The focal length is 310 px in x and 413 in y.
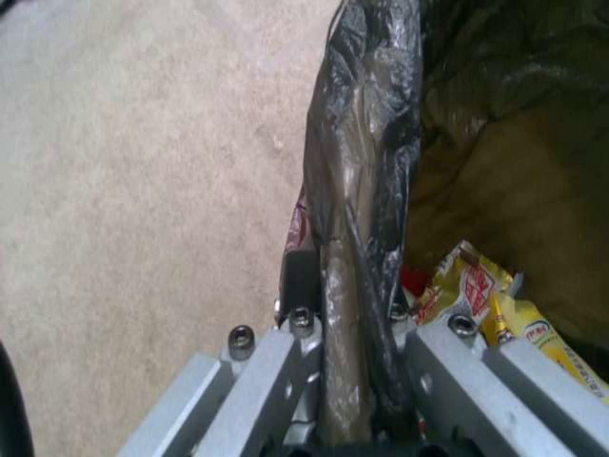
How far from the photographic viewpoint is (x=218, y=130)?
2.066 ft

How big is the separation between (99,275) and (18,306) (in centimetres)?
14.0

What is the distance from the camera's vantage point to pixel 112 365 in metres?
0.471

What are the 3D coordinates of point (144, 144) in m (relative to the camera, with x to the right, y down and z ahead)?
(-0.329, -0.136, 0.633)

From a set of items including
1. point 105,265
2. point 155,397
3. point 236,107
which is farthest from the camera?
point 236,107

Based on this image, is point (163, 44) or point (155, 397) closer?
point (155, 397)

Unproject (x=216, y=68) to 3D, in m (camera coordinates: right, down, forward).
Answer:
(-0.199, -0.280, 0.701)

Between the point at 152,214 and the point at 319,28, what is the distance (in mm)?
485

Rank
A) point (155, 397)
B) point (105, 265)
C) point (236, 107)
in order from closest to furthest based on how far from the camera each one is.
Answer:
point (155, 397) → point (105, 265) → point (236, 107)

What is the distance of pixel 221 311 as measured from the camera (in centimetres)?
48.8

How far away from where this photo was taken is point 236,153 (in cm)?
60.4

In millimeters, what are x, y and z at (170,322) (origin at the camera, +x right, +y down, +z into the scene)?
(-212, 109, 489)

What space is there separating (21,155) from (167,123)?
0.321 meters

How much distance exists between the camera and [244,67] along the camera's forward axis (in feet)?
2.275

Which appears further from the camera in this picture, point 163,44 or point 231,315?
point 163,44

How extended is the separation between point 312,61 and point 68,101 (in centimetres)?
56.8

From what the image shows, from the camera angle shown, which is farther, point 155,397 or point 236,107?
point 236,107

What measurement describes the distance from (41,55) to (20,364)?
2.073 feet

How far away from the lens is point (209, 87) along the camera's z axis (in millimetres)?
680

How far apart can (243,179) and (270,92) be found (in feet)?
0.574

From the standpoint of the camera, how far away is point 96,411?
44.8 centimetres

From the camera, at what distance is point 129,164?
2.022ft

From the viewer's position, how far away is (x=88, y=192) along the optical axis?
23.58 inches
